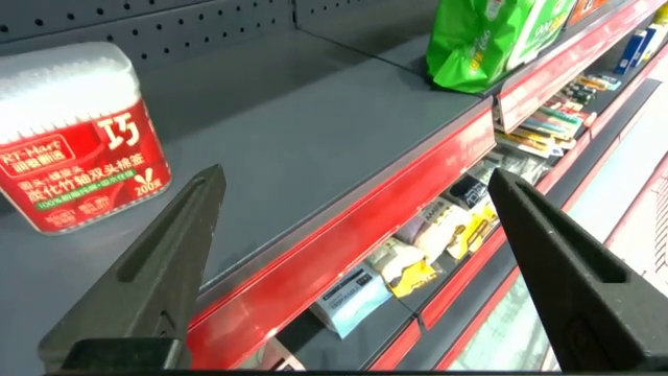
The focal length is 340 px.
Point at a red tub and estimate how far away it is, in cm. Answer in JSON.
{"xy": [77, 136], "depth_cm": 18.5}
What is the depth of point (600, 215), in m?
1.457
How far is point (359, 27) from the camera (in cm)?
48.3
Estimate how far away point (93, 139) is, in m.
0.190
